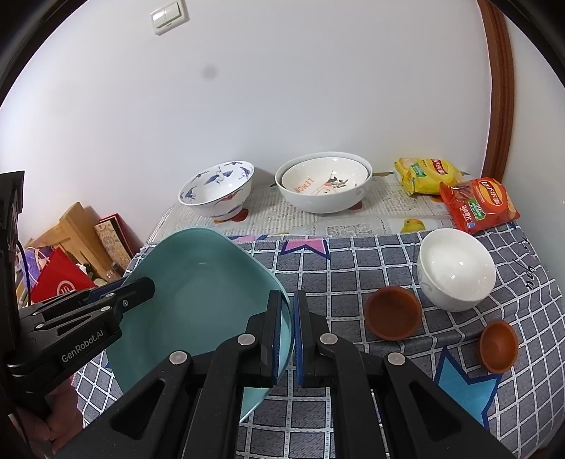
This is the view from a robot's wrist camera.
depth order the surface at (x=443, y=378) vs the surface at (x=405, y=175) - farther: the surface at (x=405, y=175)
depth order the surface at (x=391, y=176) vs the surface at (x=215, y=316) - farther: the surface at (x=391, y=176)
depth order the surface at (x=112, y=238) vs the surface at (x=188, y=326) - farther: the surface at (x=112, y=238)
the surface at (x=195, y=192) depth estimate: 503 mm
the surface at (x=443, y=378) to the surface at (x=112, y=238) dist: 996 mm
